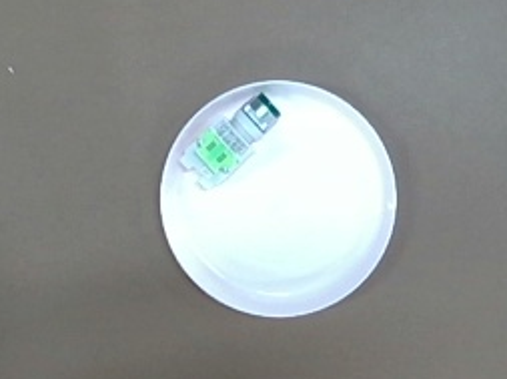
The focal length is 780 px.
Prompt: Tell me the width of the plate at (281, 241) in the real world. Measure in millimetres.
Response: 185mm.

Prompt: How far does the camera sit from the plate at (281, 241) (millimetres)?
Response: 623mm.

